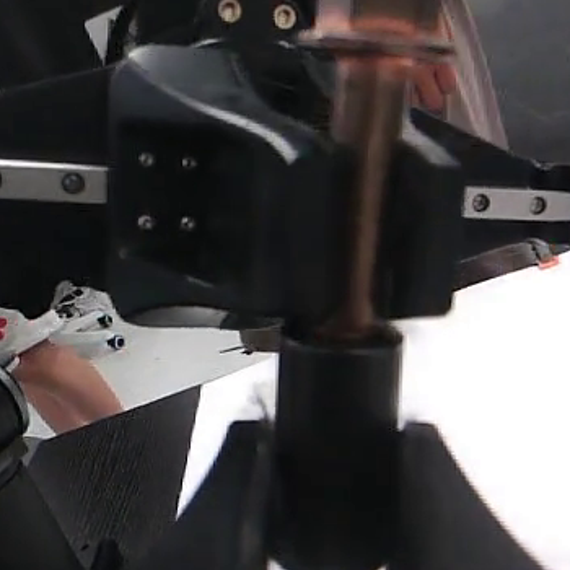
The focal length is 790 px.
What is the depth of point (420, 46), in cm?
9.7
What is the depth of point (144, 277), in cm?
13.9
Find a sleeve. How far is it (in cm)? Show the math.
Position in the image: (334, 440)
Opposite edges: (273, 452), (395, 456)
Size in pixels = √((395 - 273)² + (456 - 452)²) = 122 px
True size ≈ 1.6 cm
Distance = focal length × true size / size in pixels = 790 × 1.6 / 122 = 10.4 cm
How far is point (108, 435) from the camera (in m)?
0.695
